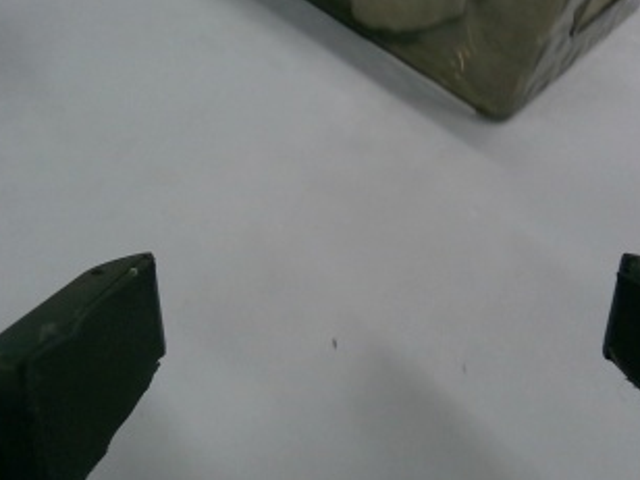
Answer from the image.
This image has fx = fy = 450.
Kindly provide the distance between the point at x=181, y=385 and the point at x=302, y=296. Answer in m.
Approximately 0.050 meters.
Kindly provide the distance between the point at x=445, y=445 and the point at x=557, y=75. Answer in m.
Approximately 0.187 meters.
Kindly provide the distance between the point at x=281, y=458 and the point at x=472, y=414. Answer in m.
Approximately 0.063 meters.
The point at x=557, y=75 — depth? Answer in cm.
22.1 centimeters.
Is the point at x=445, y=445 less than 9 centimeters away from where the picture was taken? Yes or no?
no
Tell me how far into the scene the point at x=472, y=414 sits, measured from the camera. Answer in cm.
14.5 centimeters.
